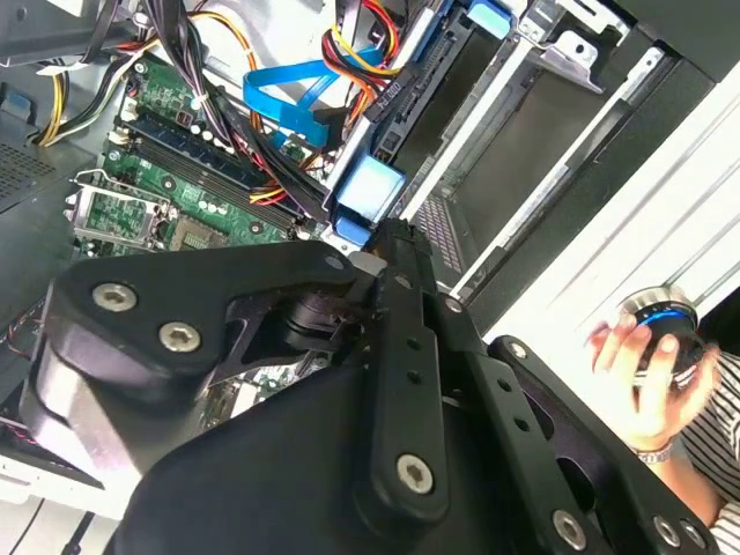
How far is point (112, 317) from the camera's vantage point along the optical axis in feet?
0.217

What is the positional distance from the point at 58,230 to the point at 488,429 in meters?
0.385

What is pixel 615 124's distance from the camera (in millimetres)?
180

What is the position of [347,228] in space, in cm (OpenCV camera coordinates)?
(-1.0, -2.2, 21.7)

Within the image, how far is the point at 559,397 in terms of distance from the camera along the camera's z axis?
105 mm

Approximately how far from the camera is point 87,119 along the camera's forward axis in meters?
0.329

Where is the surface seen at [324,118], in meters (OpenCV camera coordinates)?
(-0.014, -0.052, 0.153)

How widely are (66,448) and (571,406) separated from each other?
0.099 m

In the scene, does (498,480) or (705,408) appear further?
(705,408)

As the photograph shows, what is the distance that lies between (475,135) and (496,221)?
10.9 cm

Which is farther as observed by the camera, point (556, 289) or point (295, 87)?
point (556, 289)

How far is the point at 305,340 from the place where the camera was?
0.357 ft

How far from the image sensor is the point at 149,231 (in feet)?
1.230

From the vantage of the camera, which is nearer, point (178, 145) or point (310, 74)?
point (310, 74)

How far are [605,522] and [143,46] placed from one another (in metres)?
0.334

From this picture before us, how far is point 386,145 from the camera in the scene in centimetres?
20.4

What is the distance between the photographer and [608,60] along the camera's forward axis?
171 millimetres

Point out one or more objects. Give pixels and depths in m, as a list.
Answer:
- disk (371, 191): 0.211 m
